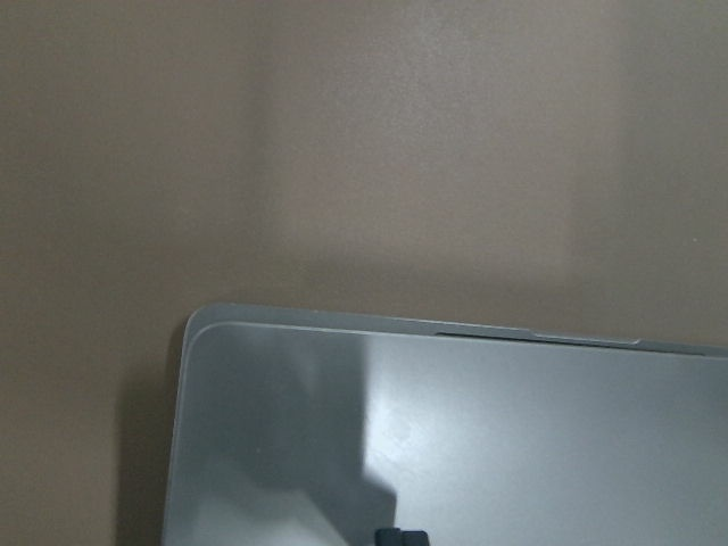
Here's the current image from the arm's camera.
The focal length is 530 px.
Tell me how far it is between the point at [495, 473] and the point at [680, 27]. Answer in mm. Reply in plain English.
About 218 millimetres.
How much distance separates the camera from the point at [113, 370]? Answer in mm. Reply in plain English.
About 166 millimetres from the camera.
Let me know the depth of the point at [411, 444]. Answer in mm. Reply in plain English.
Around 191 millimetres.
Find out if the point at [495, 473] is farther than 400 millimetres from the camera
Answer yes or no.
no
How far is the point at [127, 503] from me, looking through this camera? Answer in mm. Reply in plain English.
It's about 168 millimetres away.
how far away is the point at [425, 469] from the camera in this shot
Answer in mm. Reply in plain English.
I'd estimate 193 millimetres.
